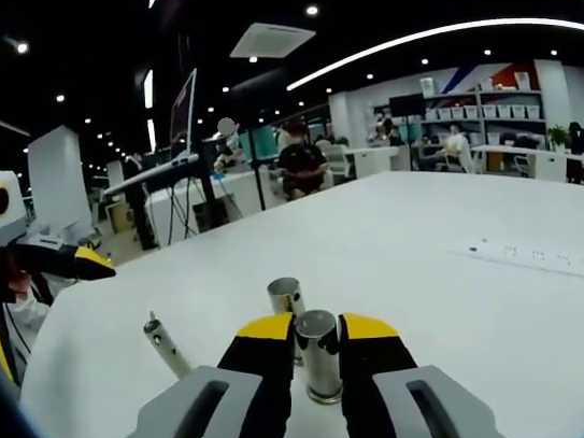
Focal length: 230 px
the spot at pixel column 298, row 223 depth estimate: 449 mm
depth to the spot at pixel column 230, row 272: 296 mm
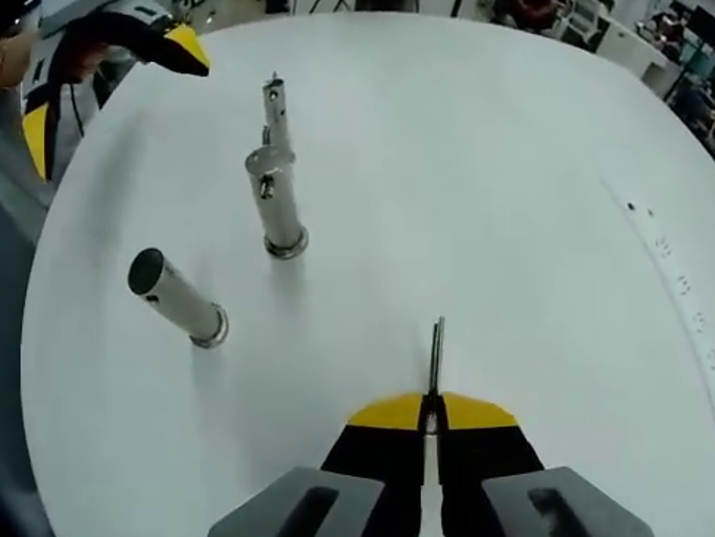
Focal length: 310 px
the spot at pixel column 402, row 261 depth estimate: 177 mm
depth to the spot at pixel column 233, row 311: 162 mm
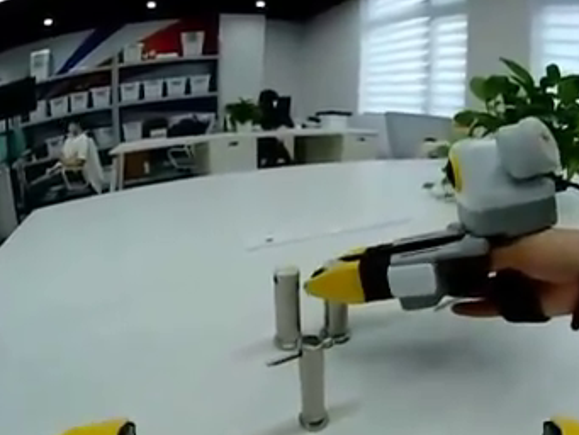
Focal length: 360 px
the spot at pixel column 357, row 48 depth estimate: 4457 mm
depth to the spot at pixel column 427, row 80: 3377 mm
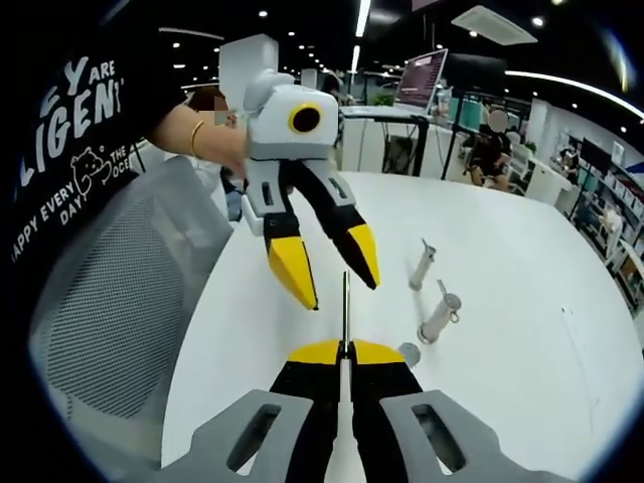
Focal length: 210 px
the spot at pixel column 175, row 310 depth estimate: 209 mm
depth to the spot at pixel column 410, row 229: 356 mm
